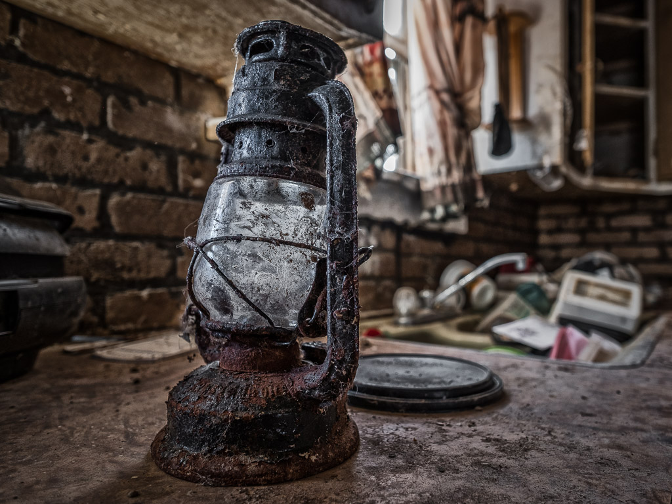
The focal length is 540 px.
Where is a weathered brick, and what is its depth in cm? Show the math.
Position in the image: (94, 58)
Opposite edges: (19, 31), (173, 86)
Apparent span = √((173 - 19)² + (86 - 31)²) = 164 px
Real span ≈ 18.7 cm
Distance = focal length · real span / apparent span = 540 · 18.7 / 164 = 61.6 cm
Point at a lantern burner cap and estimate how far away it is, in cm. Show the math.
Position in the image: (291, 46)
Opposite edges: (239, 34), (346, 58)
Apparent span = √((346 - 239)² + (58 - 34)²) = 110 px
Real span ≈ 6.2 cm
Distance = focal length · real span / apparent span = 540 · 6.2 / 110 = 30.4 cm
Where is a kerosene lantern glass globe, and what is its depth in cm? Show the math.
Position in the image: (259, 259)
Opposite edges: (241, 323), (278, 178)
Apparent span = √((278 - 241)² + (323 - 178)²) = 150 px
Real span ≈ 8.1 cm
Distance = focal length · real span / apparent span = 540 · 8.1 / 150 = 29.2 cm
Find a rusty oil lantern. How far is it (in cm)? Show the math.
Position in the image: (272, 276)
Opposite edges: (249, 481), (299, 27)
Apparent span = √((299 - 249)² + (481 - 27)²) = 457 px
Real span ≈ 24.6 cm
Distance = focal length · real span / apparent span = 540 · 24.6 / 457 = 29.1 cm
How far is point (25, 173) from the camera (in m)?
0.57
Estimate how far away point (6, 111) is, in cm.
55.2
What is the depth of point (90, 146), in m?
0.62
